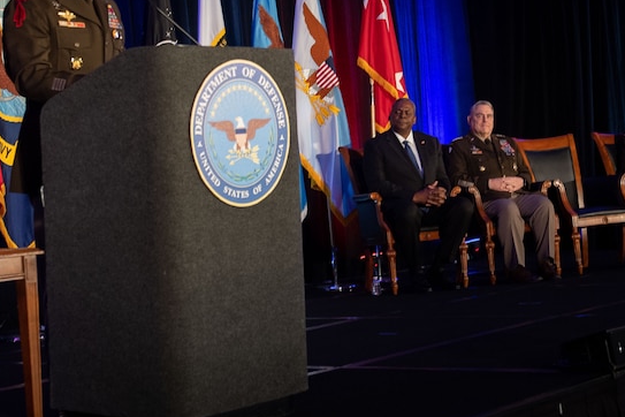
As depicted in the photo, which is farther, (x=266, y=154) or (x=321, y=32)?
(x=321, y=32)

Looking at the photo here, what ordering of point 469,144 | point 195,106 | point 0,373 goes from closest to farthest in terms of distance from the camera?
point 195,106 → point 0,373 → point 469,144

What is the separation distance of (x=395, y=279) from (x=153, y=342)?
3.98 metres

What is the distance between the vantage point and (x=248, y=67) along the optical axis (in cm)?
222

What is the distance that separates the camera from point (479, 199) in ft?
20.5

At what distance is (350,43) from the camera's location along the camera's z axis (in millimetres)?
7477

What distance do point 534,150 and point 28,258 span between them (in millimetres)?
5335

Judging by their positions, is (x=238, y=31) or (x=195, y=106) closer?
(x=195, y=106)

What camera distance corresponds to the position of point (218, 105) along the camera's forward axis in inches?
84.9

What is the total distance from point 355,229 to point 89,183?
192 inches

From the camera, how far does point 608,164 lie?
7259 mm

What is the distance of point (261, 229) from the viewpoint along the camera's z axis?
227cm

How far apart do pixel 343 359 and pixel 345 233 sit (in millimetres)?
3696

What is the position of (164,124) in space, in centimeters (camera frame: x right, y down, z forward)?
(-27, -15, 208)

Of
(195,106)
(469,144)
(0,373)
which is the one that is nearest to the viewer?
(195,106)

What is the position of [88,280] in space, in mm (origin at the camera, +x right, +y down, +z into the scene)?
(-433, 138, 2258)

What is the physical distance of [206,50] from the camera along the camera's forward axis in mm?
2126

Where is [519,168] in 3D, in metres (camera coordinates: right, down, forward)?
(1.22, -0.23, 6.75)

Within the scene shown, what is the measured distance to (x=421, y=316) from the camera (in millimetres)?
4564

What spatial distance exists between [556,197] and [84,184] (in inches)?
191

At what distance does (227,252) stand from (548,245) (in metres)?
4.30

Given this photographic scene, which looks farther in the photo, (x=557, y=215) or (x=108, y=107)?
(x=557, y=215)

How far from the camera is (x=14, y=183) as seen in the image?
8.94ft
